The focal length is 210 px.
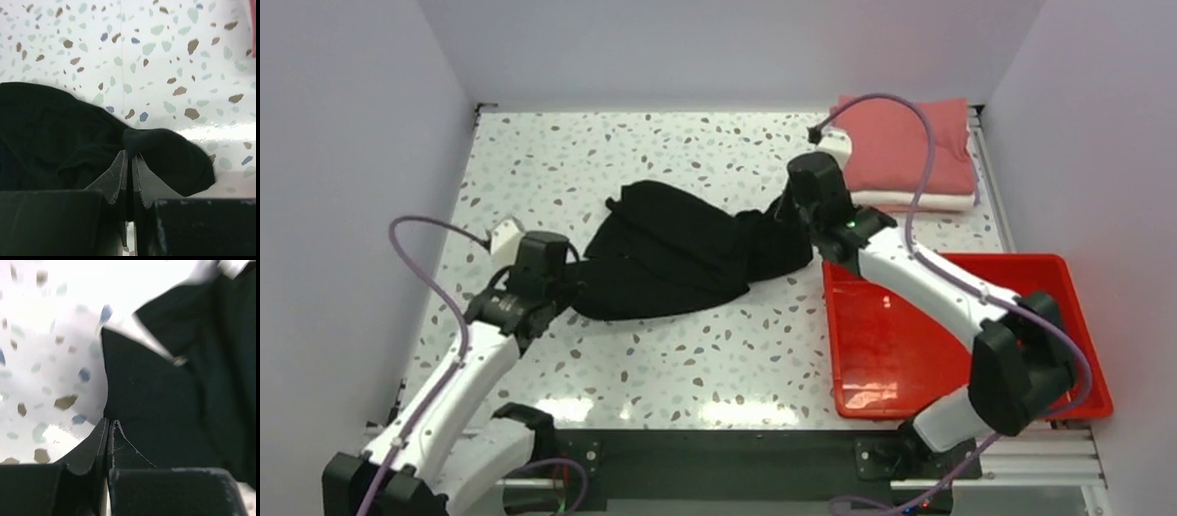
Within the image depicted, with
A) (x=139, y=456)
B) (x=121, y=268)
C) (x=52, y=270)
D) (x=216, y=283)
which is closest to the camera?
(x=139, y=456)

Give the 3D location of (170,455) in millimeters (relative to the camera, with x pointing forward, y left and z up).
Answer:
(272, -55, -88)

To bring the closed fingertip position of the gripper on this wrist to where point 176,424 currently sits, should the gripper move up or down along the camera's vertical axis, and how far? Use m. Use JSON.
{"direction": "down", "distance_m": 0.023}

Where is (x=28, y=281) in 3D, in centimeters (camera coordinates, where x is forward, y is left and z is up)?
(20.3, 9.9, 10.7)

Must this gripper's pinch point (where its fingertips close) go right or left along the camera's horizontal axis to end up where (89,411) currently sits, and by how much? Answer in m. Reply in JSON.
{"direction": "left", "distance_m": 0.032}

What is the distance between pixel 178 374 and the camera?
26.3 centimetres

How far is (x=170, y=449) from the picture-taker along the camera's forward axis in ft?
0.897

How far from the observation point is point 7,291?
197 mm

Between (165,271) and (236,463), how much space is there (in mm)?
282

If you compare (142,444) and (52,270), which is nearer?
(52,270)

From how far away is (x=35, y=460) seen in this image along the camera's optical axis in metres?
0.225

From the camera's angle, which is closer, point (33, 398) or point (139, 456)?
point (139, 456)

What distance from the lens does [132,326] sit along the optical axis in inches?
9.82

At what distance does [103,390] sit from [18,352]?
0.099 meters

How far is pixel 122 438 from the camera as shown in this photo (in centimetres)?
10.5

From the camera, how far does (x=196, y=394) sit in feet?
0.904

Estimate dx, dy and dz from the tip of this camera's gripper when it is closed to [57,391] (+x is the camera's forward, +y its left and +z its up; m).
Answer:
(0.078, 0.064, 0.021)

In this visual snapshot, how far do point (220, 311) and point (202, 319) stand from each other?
0.91 inches

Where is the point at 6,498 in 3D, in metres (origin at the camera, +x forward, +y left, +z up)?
(0.030, 0.018, -0.016)

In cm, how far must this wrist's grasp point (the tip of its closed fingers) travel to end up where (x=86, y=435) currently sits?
10.6

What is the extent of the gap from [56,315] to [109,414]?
12.0 centimetres

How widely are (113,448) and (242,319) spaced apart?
0.256 metres

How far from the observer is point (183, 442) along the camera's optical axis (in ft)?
0.920

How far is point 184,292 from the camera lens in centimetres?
26.3

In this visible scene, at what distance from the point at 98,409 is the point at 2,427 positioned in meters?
0.103

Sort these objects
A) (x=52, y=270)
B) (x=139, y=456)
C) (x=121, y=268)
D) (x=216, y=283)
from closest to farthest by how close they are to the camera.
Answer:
(x=139, y=456) < (x=52, y=270) < (x=121, y=268) < (x=216, y=283)
